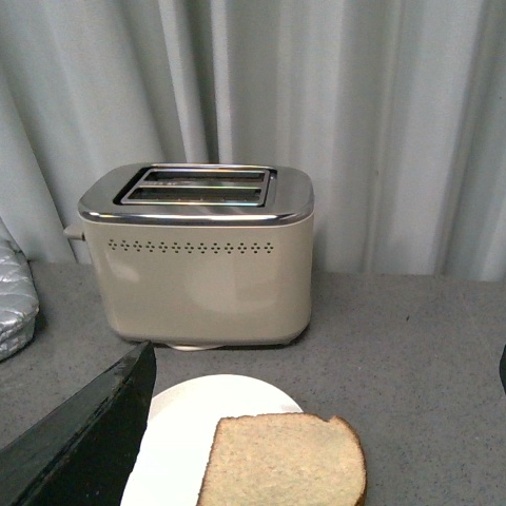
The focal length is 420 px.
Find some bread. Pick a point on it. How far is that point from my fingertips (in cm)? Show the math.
Where the fingertips would meet: pixel (317, 352), depth ≈ 10.0 cm
Bread: pixel (290, 459), depth ≈ 35.7 cm
Forward = object depth − fingertip depth = 35.7 − 10.0 = 25.7 cm
Right of the fingertips ≈ -0.3 cm
Down from the fingertips ≈ 14.9 cm
Straight-line distance = √(forward² + right² + down²) = √(25.7² + (-0.3)² + 14.9²) = 29.7 cm
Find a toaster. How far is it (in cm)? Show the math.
Pixel: (201, 248)
Opposite edges: (91, 255), (311, 258)
Apparent size = √((311 − 91)² + (258 − 255)²) = 220 px
True size ≈ 23.7 cm
Distance = focal length × true size ÷ apparent size = 420 × 23.7 ÷ 220 = 45.2 cm
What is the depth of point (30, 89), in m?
0.581
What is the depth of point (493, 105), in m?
0.557
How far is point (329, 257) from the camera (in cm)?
66.7
